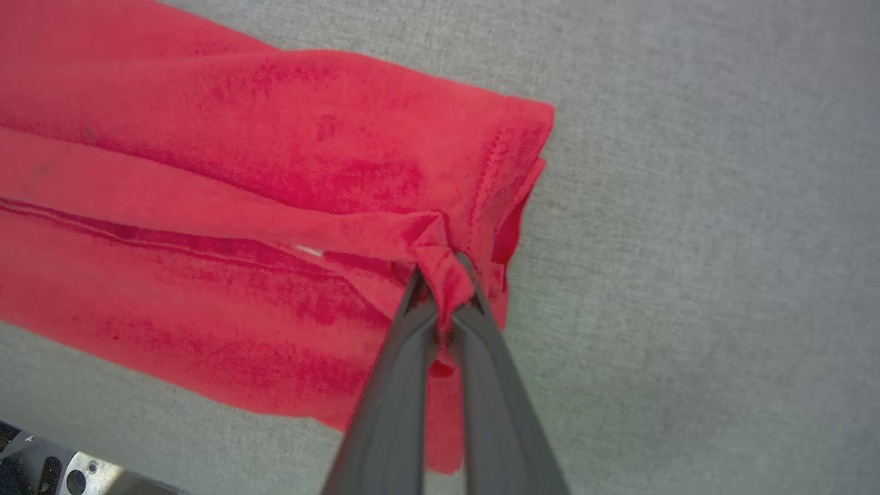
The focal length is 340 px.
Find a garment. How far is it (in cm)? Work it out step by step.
Location: (239, 176)
Endpoints: (194, 390), (281, 51)
Span in pixels = √((281 − 194)² + (390 − 51)²) = 350 px
True span ≈ 13.4 cm
Distance from the camera = focal length × true span ÷ span in pixels = 340 × 13.4 ÷ 350 = 13.0 cm
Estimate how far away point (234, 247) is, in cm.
12.5
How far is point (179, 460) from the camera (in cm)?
13.6
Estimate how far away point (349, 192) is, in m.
0.12
